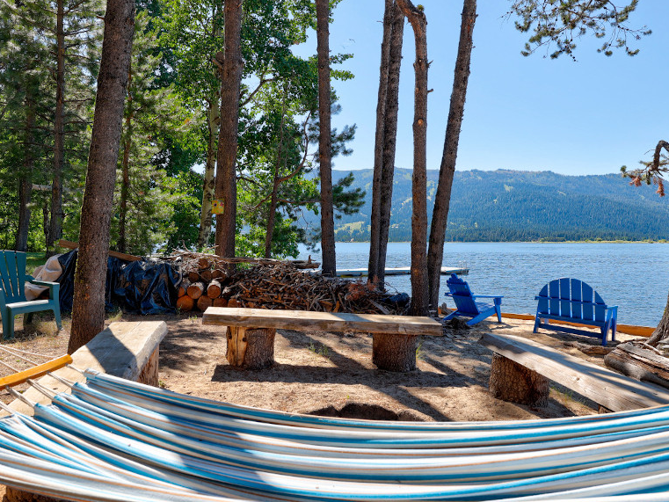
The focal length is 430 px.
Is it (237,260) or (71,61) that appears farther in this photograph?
(71,61)

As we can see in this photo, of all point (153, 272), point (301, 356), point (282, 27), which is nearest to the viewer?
point (301, 356)

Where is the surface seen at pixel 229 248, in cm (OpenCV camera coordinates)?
(-167, -4, 691)

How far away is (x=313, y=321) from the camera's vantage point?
3550 millimetres

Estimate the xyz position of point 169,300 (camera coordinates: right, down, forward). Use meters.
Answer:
(-2.41, 0.72, 6.32)

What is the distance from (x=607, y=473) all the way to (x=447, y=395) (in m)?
2.23

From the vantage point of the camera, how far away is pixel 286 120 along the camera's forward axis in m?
14.4

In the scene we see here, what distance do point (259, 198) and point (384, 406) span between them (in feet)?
42.6

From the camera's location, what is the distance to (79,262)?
313 cm

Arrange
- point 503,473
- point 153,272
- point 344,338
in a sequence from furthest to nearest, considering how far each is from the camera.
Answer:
point 153,272 > point 344,338 > point 503,473

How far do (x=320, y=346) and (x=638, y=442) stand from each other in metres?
3.75

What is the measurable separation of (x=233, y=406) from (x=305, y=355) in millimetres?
2830

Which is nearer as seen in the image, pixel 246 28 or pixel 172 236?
pixel 246 28

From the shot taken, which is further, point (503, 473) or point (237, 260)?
point (237, 260)

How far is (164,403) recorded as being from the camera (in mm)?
1549

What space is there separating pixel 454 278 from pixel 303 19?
11317mm

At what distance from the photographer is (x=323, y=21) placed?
7.42m

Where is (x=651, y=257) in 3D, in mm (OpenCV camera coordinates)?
(39048, 739, 53022)

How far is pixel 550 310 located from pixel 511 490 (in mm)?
5386

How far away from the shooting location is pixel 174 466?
1193 mm

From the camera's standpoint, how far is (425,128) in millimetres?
5954

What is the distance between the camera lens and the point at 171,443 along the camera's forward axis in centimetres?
132

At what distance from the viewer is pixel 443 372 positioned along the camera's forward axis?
402cm
